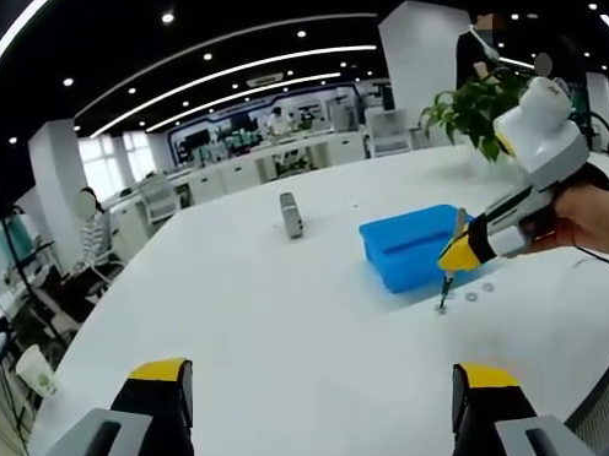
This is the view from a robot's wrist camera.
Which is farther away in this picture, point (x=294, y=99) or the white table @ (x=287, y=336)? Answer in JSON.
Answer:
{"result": "point (x=294, y=99)"}
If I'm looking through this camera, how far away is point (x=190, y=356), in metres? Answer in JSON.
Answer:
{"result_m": 0.282}
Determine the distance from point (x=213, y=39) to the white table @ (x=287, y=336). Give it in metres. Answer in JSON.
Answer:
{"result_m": 3.932}
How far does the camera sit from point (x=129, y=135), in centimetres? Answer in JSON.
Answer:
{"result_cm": 488.5}
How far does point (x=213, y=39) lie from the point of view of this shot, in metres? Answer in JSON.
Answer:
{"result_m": 2.758}
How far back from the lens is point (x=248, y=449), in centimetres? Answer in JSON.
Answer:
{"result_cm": 16.0}
